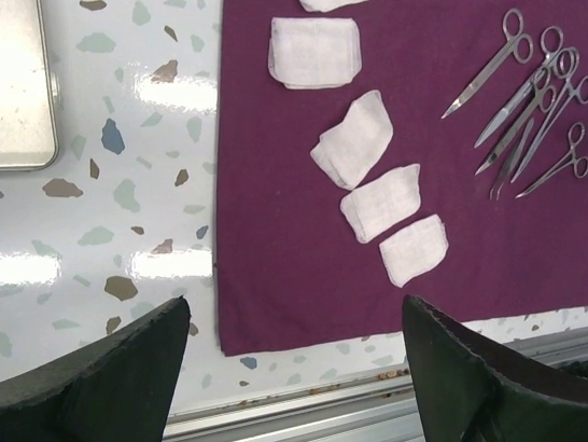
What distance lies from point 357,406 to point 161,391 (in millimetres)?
313

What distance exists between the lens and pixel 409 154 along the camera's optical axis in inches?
14.37

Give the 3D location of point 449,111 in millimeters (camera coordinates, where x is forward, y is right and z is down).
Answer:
(377, 142, -100)

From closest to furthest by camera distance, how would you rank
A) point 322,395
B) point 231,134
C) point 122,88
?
point 122,88
point 231,134
point 322,395

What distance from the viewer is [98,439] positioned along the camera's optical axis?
8.5cm

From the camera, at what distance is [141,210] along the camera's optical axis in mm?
288

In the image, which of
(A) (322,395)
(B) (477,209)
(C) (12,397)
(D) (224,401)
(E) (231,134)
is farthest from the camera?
(B) (477,209)

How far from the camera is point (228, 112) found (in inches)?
11.77

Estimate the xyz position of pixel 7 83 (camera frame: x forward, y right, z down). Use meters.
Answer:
(0.248, -0.163, -0.078)

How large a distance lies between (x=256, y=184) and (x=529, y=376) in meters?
0.256

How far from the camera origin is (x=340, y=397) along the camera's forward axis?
0.380 metres

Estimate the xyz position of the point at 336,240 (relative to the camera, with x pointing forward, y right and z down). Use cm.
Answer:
(34.8, 3.6, 1.7)

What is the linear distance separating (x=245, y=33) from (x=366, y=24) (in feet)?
0.330

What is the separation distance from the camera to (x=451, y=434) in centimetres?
9.3

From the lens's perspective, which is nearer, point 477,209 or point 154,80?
point 154,80

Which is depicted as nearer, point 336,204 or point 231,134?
point 231,134

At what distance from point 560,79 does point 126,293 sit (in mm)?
469

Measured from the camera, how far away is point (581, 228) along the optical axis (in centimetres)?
48.4

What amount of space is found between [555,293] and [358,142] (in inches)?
13.17

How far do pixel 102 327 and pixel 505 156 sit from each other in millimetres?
392

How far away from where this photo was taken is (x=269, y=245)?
32.5cm

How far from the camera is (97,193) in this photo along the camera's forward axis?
0.905 feet

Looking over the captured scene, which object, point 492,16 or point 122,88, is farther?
point 492,16
